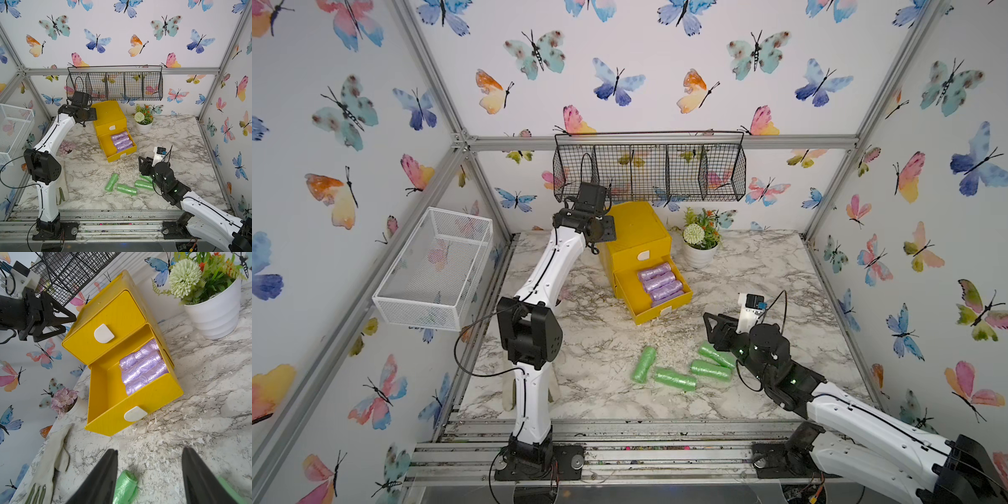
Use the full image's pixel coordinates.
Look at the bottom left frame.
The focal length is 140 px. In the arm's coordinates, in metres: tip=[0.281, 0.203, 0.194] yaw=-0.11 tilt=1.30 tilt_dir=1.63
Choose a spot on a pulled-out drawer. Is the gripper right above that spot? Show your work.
Pulled-out drawer: pixel (105, 387)
Where the gripper would land: (215, 497)
Error right in the image ≈ -0.186 m
Error up in the image ≈ 0.214 m
Image right, in the arm's axes = (cos(yaw), sin(yaw)) = (cos(-0.11), sin(-0.11)) = (0.994, -0.110)
Image up, in the arm's axes = (-sin(yaw), cos(yaw)) = (0.110, 0.994)
Move = error right * image right + error up * image up = -0.186 * (0.994, -0.110) + 0.214 * (0.110, 0.994) = (-0.161, 0.233) m
Target = tip + move = (0.281, 0.203) + (-0.161, 0.233) = (0.120, 0.436) m
Length of the move = sqrt((-0.161)^2 + 0.233^2) = 0.283 m
Lined up (within 0.02 m)? 0.283 >= 0.02, so no
